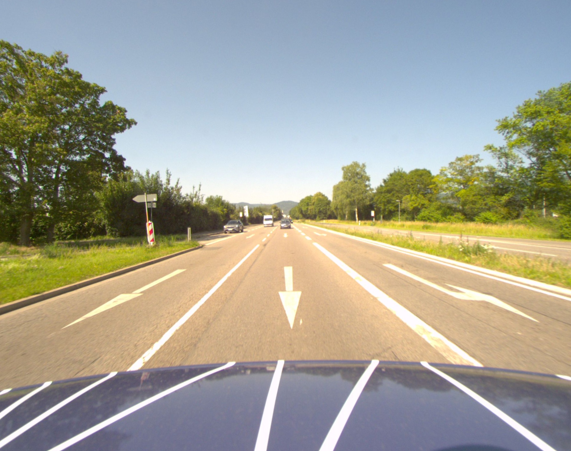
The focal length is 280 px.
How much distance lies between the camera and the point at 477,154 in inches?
1936

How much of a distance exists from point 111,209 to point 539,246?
3187cm

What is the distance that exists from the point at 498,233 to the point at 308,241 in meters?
20.1

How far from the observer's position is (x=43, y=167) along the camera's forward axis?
54.9 feet

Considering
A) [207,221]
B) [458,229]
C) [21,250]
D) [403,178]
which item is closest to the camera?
[21,250]

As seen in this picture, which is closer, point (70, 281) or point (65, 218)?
point (70, 281)

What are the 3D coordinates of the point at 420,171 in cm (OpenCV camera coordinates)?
(3253, -1291, 6751)

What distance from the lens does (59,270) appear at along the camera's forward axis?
8.90 m

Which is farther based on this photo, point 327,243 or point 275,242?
point 275,242

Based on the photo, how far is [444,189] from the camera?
5342 cm

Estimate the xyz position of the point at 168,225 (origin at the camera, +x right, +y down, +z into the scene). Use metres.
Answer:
(-12.06, 0.02, 28.61)

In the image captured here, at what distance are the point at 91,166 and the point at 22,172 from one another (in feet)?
15.4

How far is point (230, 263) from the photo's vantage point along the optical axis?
11.0 metres

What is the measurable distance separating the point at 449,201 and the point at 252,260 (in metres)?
59.2

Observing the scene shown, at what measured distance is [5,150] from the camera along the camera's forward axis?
16279mm

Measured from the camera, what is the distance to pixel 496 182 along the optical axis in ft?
144

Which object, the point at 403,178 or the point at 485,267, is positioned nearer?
the point at 485,267

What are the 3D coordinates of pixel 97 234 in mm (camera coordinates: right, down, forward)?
(-17134, 811, 25244)

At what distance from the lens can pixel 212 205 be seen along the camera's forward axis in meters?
40.9

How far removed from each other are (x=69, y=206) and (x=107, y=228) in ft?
28.0

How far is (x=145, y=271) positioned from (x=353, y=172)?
76.2 m

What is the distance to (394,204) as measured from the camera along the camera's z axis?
71250 millimetres

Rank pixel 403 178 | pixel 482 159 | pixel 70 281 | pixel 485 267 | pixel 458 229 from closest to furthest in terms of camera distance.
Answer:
pixel 70 281
pixel 485 267
pixel 458 229
pixel 482 159
pixel 403 178
